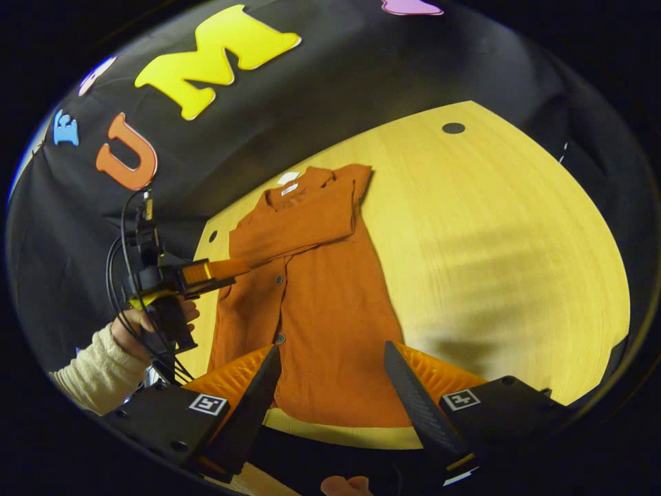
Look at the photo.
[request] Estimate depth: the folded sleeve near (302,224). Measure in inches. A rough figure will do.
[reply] 17 in.
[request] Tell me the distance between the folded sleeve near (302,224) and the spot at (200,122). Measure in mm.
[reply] It's about 423 mm.
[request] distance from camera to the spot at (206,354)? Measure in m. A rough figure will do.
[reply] Roughly 0.43 m from the viewpoint.
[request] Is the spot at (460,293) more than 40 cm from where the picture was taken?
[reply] no
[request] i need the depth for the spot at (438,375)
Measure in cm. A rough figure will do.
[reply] Roughly 9 cm.
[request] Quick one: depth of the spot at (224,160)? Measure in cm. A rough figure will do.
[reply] It's about 56 cm away.
